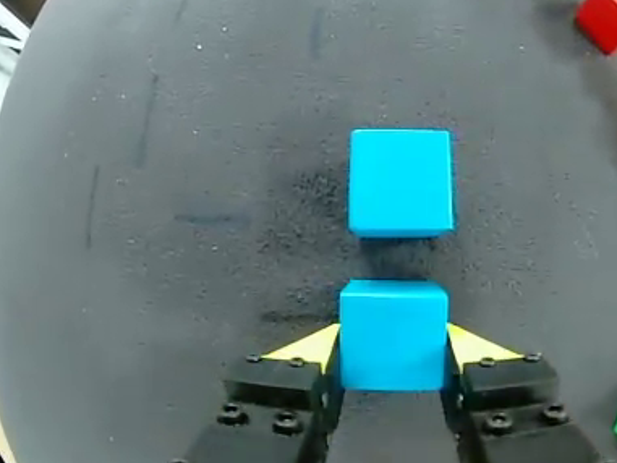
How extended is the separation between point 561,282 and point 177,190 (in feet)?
0.538

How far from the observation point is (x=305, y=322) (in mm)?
125

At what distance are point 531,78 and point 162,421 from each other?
23.2 cm

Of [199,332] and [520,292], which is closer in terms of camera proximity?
[520,292]

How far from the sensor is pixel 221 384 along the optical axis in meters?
0.130

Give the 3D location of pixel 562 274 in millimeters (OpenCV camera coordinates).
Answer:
(98, 20, 106)

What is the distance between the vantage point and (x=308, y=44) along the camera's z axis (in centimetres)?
13.7

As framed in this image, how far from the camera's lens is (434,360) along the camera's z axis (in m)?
0.087

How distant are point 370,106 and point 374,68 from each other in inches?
0.72

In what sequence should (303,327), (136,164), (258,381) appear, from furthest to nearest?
1. (136,164)
2. (303,327)
3. (258,381)

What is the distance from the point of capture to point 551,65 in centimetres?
11.3

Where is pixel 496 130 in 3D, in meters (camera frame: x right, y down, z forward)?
(0.074, -0.040, 0.117)

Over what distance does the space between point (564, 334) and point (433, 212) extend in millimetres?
81

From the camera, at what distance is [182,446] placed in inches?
5.17

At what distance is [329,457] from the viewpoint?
0.118 m

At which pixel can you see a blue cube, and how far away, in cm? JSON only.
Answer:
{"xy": [392, 324], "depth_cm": 8.9}

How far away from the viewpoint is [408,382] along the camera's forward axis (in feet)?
0.290

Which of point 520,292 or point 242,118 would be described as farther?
point 242,118
